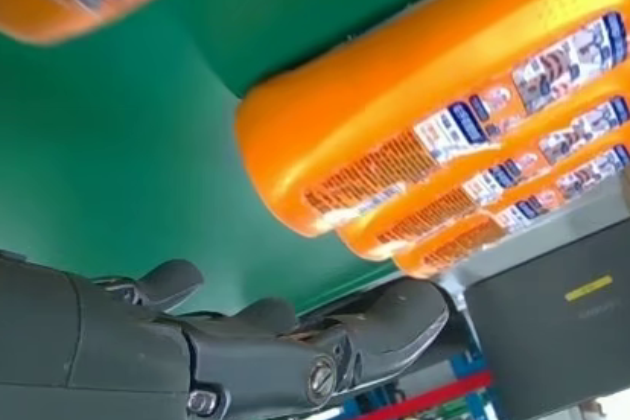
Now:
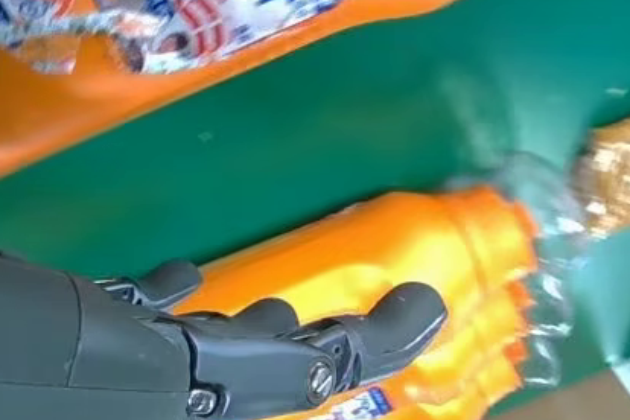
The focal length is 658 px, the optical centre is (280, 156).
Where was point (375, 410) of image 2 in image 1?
[614, 119]
